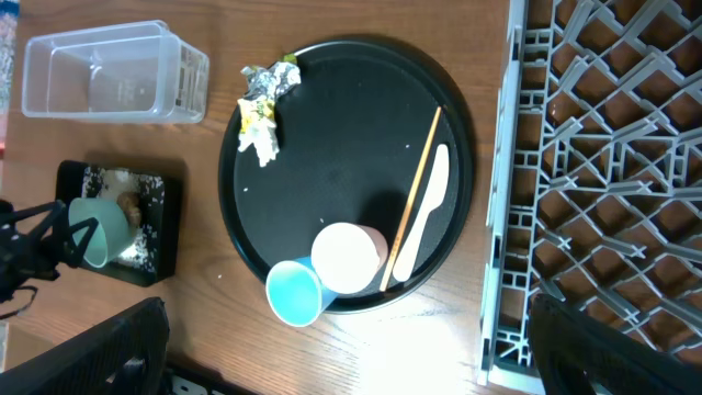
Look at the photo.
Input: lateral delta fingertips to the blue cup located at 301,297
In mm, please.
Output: Left: 58 millimetres
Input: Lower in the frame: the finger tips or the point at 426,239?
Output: The finger tips
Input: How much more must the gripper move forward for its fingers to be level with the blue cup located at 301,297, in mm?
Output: Approx. 264 millimetres
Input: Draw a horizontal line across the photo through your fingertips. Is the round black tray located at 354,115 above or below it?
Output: Above
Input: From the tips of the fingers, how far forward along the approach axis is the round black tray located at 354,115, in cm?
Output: Approx. 40.6 centimetres
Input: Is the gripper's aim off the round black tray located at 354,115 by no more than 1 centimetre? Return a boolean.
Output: False
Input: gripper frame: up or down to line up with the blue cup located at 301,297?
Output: Down
